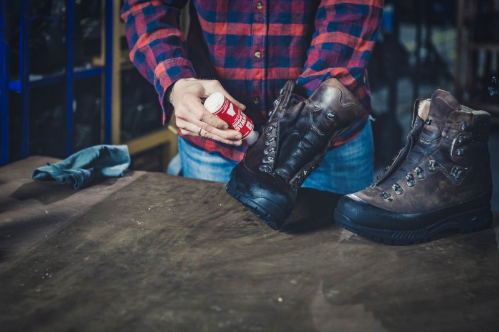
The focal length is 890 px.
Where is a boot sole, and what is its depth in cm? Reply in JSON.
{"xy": [423, 233], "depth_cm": 154.4}
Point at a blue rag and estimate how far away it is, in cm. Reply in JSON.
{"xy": [86, 166], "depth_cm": 187.7}
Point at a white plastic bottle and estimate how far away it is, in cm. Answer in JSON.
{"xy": [231, 116], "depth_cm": 168.3}
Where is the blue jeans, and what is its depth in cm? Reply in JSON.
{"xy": [326, 176], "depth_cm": 196.3}
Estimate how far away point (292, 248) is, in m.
1.526
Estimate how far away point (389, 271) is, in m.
1.443
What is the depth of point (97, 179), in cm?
187.8
